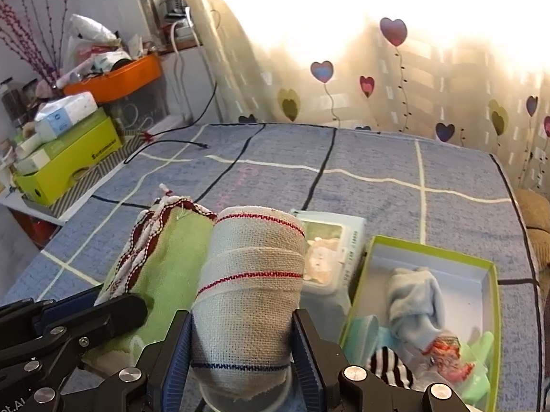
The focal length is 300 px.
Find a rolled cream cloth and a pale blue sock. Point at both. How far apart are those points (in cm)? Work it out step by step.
Rolled cream cloth: pixel (250, 280), depth ≈ 11.0 cm
Pale blue sock: pixel (415, 299), depth ≈ 21.4 cm
Offset across the image ≈ 14.9 cm
Depth offset = 21.4 - 11.0 = 10.4 cm
Total distance = √(offset across the image² + depth offset²) = √(14.9² + 10.4²) = 18.2 cm
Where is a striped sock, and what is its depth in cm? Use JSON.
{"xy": [391, 369], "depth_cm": 18.4}
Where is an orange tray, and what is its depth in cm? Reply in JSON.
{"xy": [126, 80], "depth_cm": 63.4}
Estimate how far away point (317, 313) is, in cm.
22.4
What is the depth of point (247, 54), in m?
0.56
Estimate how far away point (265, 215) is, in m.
0.12
